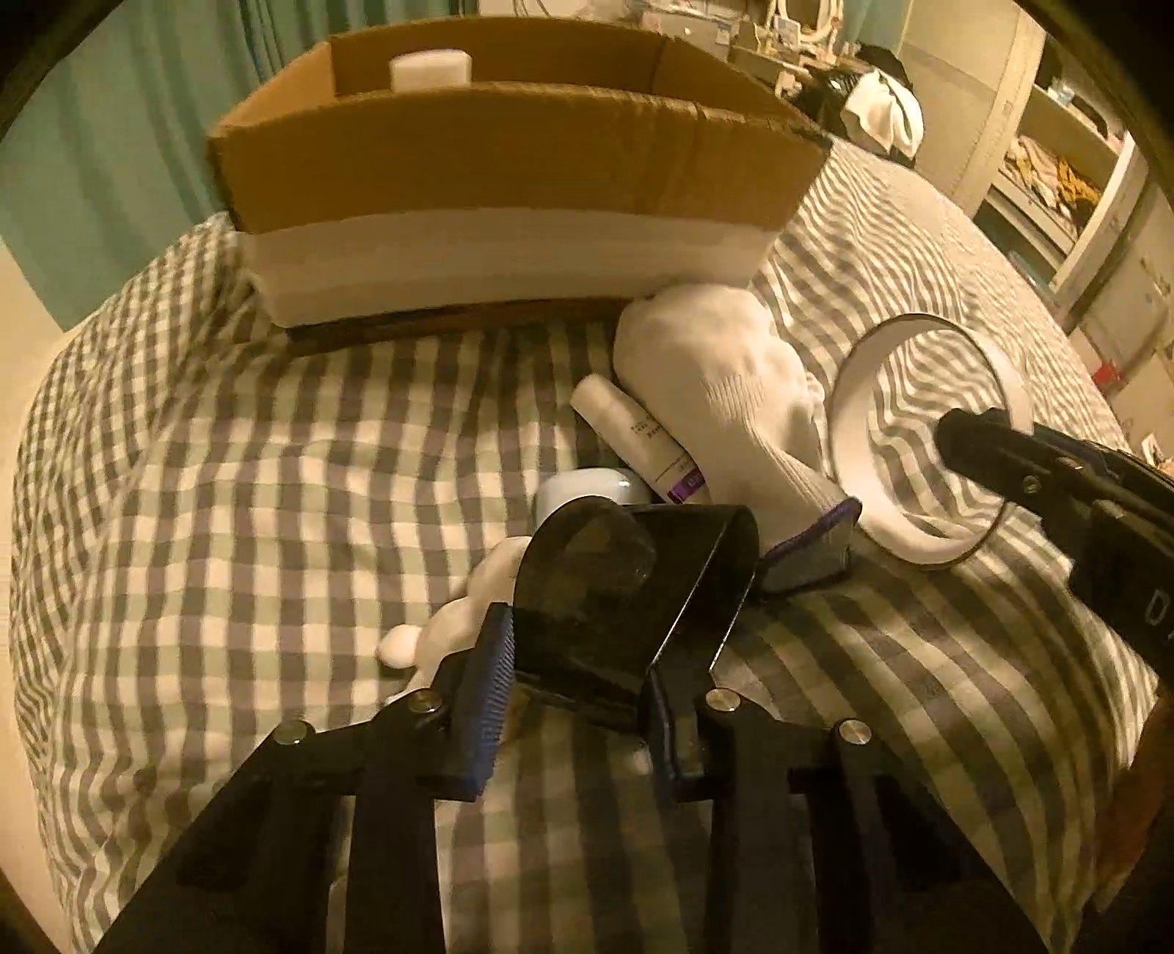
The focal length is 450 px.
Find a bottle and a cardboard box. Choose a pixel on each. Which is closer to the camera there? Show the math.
Bottle: at (613, 415), depth ≈ 18.0 cm
Cardboard box: at (601, 160), depth ≈ 11.0 cm
Comparison: 11.0 < 18.0
Closer to the camera: cardboard box
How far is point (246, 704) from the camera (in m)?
0.108
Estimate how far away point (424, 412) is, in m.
0.170
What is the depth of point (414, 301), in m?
0.151
